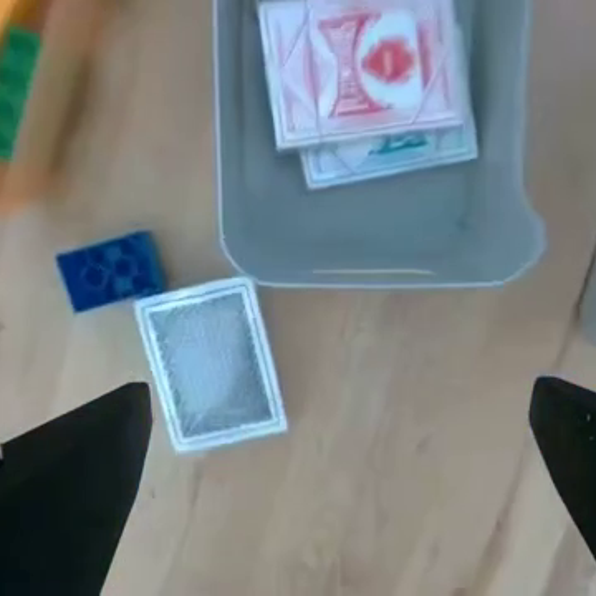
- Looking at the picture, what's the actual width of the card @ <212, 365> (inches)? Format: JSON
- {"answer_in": 2.7}
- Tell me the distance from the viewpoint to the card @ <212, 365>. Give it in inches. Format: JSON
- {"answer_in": 11.9}
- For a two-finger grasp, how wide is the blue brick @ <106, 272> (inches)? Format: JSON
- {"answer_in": 1.3}
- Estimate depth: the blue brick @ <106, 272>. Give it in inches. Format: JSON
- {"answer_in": 11.1}
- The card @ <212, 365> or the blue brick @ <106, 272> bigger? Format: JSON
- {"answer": "card"}
